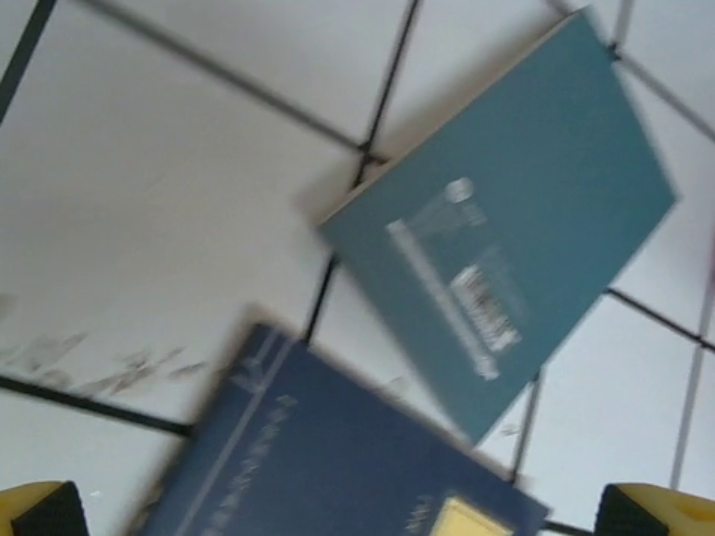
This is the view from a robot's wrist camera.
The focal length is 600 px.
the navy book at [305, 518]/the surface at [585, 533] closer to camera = navy book at [305, 518]
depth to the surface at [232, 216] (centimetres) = 17.2
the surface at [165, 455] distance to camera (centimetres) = 15.8
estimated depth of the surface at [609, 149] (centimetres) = 23.8
